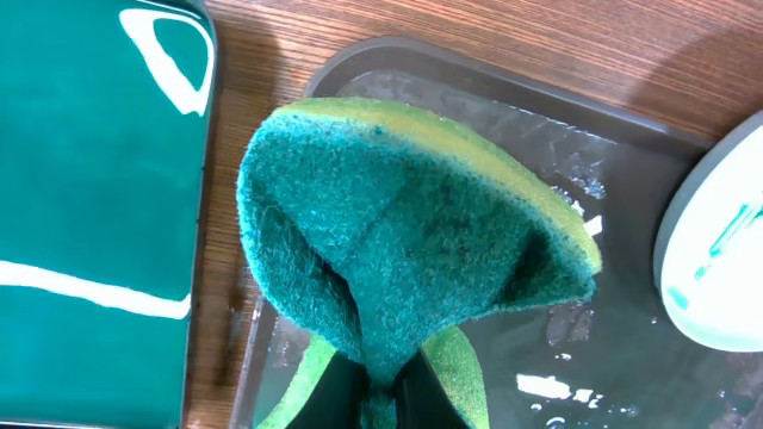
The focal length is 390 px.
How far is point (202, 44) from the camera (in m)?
0.187
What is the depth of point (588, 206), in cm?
23.7
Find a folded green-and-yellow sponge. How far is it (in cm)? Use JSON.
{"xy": [405, 238], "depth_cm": 6.9}
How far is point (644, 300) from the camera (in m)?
0.264
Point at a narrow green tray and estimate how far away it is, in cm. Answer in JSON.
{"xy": [97, 179], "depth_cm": 20.0}
